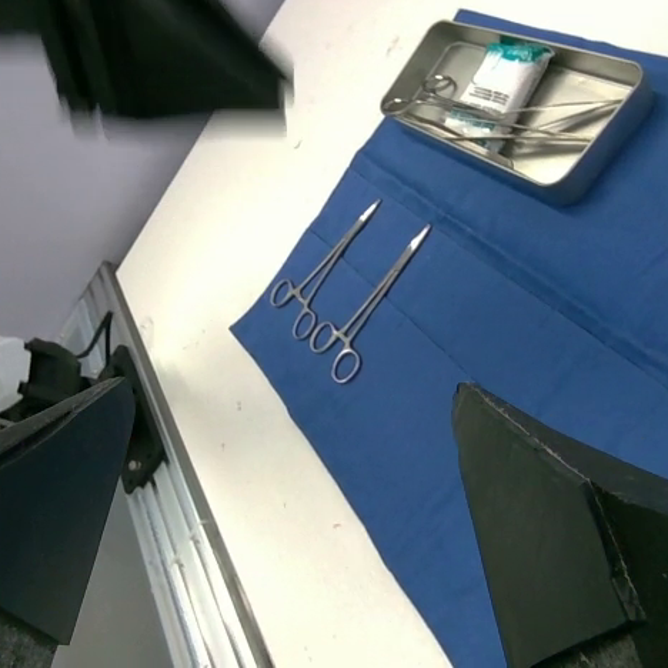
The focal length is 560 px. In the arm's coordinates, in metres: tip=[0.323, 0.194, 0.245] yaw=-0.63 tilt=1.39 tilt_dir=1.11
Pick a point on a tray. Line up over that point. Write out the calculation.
Tray: at (557, 174)
Where the gripper would land: (597, 494)
Offset right in the picture: about 0.020 m (measured in the arm's xy plane; from this camera angle, the point appears left of the landing spot)
Offset up in the picture: about 0.205 m
Picture right, in the arm's axes = (cos(yaw), sin(yaw)) = (cos(-0.63), sin(-0.63)) = (0.808, -0.589)
Picture up, in the arm's axes = (-sin(yaw), cos(yaw)) = (0.589, 0.808)
Move = offset right * picture right + offset up * picture up = 0.020 * (0.808, -0.589) + 0.205 * (0.589, 0.808) = (0.137, 0.154) m
Target = tip + move = (0.323, 0.194) + (0.137, 0.154) = (0.460, 0.348) m
Distance to move = sqrt(0.137^2 + 0.154^2) = 0.206 m
Lined up to begin with (within 0.02 m)? 0.206 >= 0.02, so no
